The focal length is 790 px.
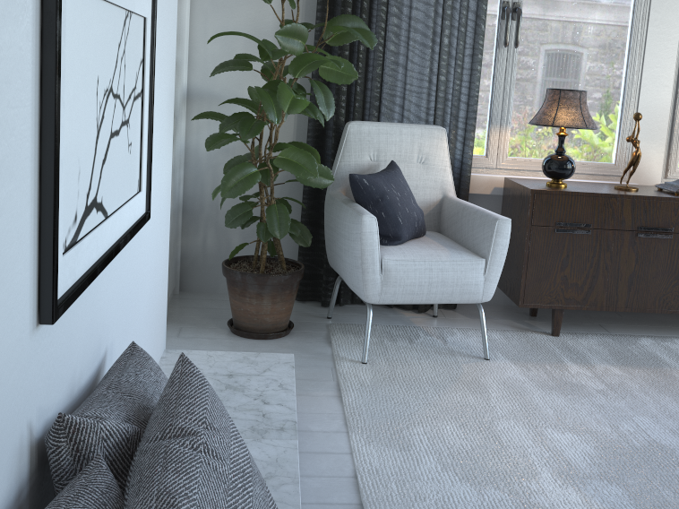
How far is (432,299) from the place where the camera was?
2.85 meters

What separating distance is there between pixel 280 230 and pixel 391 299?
18.1 inches

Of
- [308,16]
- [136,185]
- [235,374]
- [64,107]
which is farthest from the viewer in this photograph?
[308,16]

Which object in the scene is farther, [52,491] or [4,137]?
[52,491]

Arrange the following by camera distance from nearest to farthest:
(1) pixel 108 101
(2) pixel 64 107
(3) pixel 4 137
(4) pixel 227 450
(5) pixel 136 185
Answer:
1. (3) pixel 4 137
2. (2) pixel 64 107
3. (4) pixel 227 450
4. (1) pixel 108 101
5. (5) pixel 136 185

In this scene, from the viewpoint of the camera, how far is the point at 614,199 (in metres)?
3.12

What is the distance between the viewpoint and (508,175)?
140 inches

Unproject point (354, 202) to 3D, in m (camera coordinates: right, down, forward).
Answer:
(0.06, -0.19, 2.94)

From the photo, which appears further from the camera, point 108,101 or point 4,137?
point 108,101

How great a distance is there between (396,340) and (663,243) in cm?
115

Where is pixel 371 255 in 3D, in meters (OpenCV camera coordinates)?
(0.11, 0.00, 2.74)

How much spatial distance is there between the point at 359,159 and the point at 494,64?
0.81 metres

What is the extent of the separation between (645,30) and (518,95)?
2.10 feet

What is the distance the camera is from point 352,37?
2825 millimetres

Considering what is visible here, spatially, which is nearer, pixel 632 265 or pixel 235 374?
pixel 235 374

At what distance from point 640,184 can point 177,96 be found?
83.5 inches

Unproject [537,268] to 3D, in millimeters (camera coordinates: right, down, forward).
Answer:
(789, 55, 3167)

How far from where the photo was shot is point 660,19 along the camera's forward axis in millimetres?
3471

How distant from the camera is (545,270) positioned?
10.4 ft

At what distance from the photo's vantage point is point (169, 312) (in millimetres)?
3275

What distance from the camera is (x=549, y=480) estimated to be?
6.78 ft

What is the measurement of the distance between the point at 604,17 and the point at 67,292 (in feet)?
9.93

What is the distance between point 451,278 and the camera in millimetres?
2828
